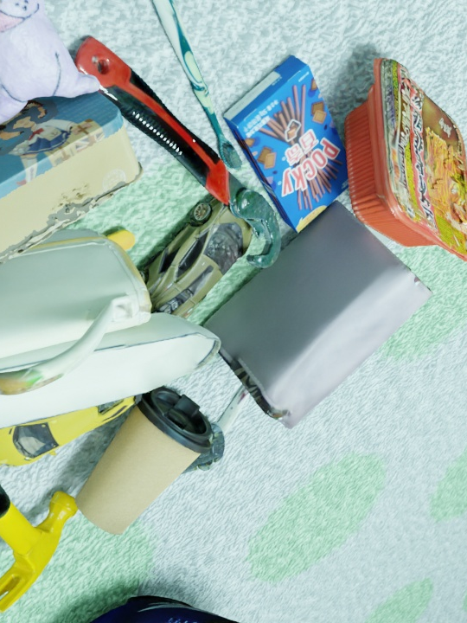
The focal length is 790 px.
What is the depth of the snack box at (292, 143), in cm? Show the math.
Edge pixels: (259, 81), (330, 204)
Real span parallel to the image plane ~ 13.3 cm
Span in pixels = sqrt((330 - 259)**2 + (204 - 81)**2) = 142 px
Depth = focal length * real span / span in pixels = 790 * 13.3 / 142 = 74.0 cm
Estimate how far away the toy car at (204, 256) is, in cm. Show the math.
Edge pixels: (230, 213), (152, 311)
Real span parallel to the image plane ~ 11.6 cm
Span in pixels = sqrt((230 - 152)**2 + (311 - 213)**2) = 125 px
Depth = focal length * real span / span in pixels = 790 * 11.6 / 125 = 73.3 cm
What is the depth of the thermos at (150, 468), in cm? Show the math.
Edge pixels: (80, 513), (196, 403)
Real span parallel to the image plane ~ 16.1 cm
Span in pixels = sqrt((196 - 80)**2 + (513 - 403)**2) = 160 px
Depth = focal length * real span / span in pixels = 790 * 16.1 / 160 = 79.5 cm
